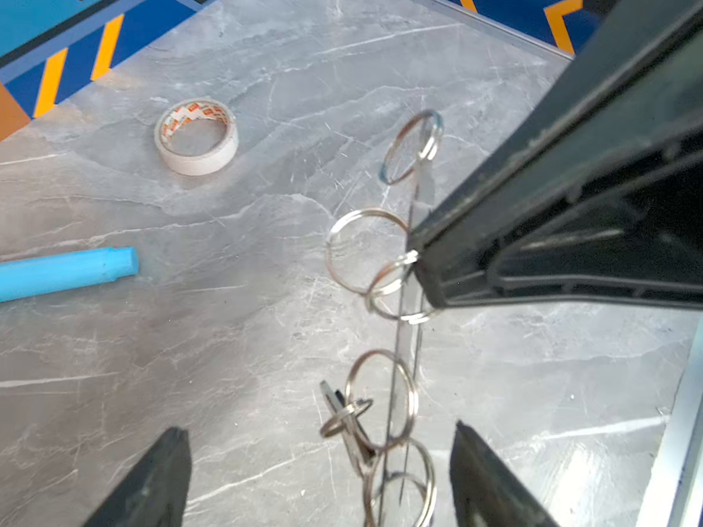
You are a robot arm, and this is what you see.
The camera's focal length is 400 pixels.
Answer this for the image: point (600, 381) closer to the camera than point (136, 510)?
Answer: No.
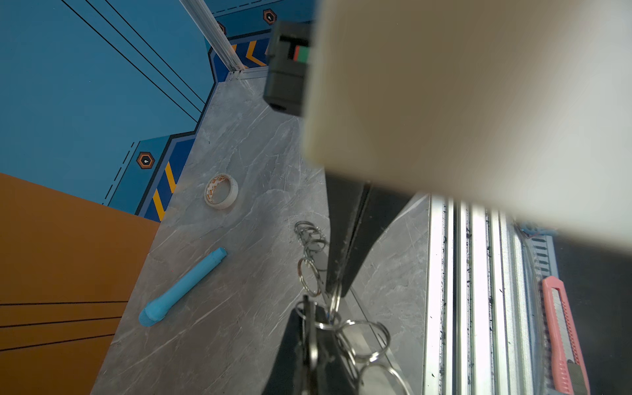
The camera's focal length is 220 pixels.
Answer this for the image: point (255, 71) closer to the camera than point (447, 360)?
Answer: No.
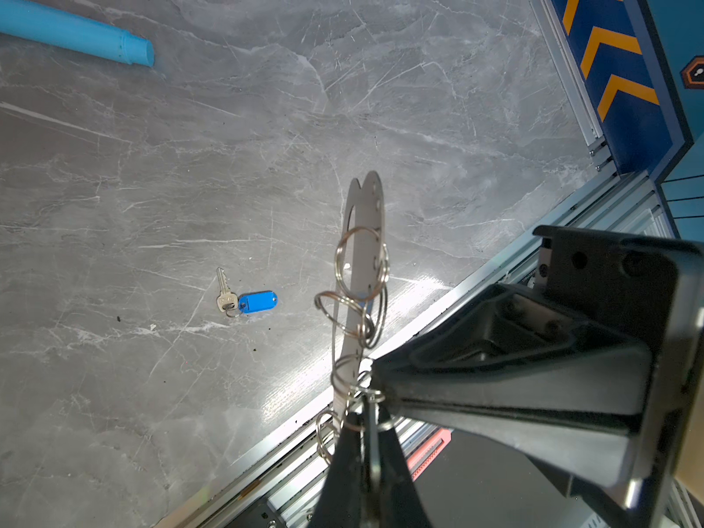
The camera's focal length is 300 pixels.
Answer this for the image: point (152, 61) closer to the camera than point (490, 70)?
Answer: Yes.
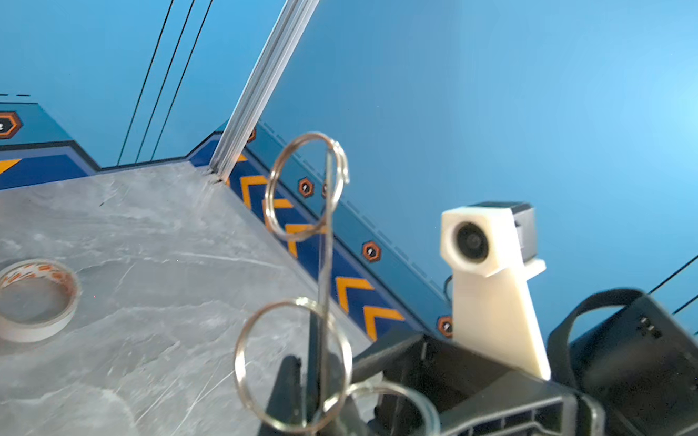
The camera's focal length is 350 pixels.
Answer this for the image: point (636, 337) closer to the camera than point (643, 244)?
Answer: Yes.
